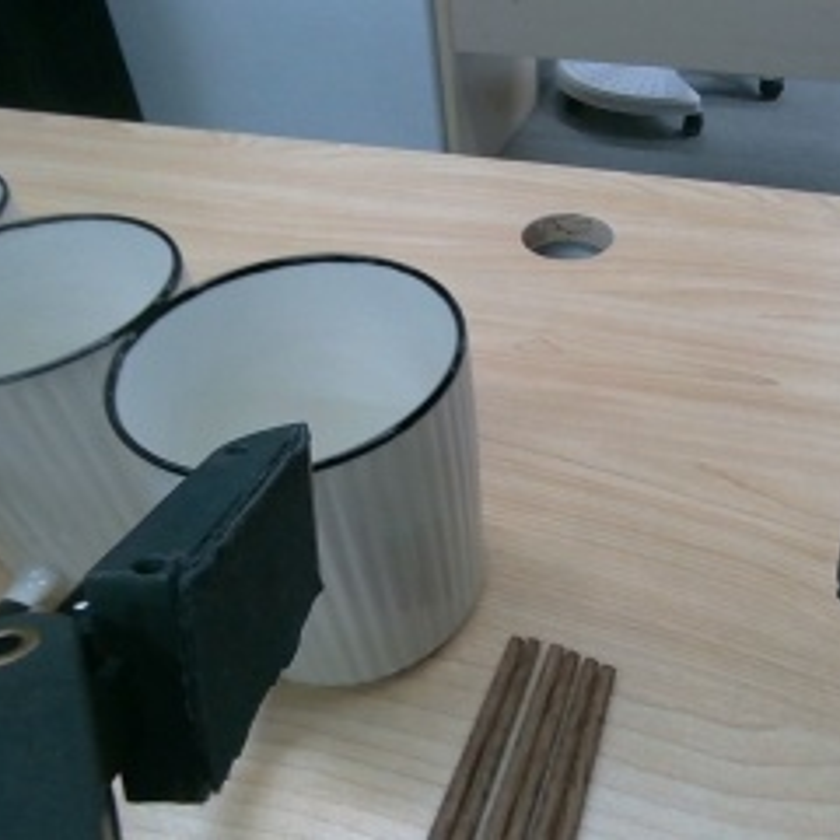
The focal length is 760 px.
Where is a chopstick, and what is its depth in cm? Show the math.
Position in the image: (547, 761)
Opposite edges: (471, 734), (591, 774)
Size in the image = √((591 - 471)² + (774 - 734)²) = 126 px
Actual size ≈ 3.4 cm
Distance = focal length · actual size / size in the image = 760 · 3.4 / 126 = 20.5 cm
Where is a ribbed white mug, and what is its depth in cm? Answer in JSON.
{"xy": [320, 341], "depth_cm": 22.8}
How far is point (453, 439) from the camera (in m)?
0.184
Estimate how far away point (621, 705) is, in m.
0.218
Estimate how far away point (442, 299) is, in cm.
20.2
